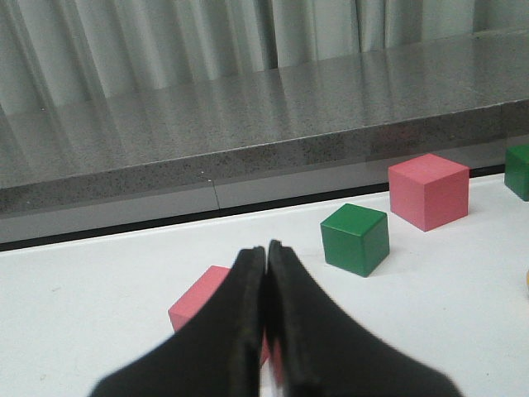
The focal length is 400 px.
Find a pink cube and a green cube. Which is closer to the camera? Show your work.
Pink cube: at (428, 184), depth: about 43.1 cm
Green cube: at (355, 236), depth: about 38.6 cm
Compare the depths: 38.6 < 43.1
Closer: green cube
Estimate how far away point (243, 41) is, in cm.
113.6
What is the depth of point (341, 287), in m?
0.396
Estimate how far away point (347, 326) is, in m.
0.076
